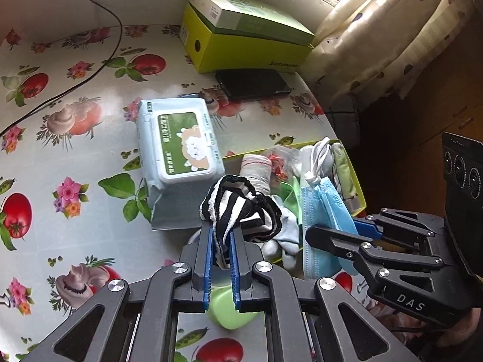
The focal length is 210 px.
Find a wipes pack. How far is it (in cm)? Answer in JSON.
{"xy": [179, 154], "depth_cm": 22.3}
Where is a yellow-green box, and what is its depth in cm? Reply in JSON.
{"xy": [213, 52], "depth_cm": 32.9}
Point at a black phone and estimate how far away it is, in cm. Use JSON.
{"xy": [240, 85], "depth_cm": 37.8}
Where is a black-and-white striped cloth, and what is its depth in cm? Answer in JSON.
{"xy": [231, 201], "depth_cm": 12.2}
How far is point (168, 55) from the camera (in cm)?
37.0
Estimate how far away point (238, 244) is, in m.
0.097
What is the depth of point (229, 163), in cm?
28.7
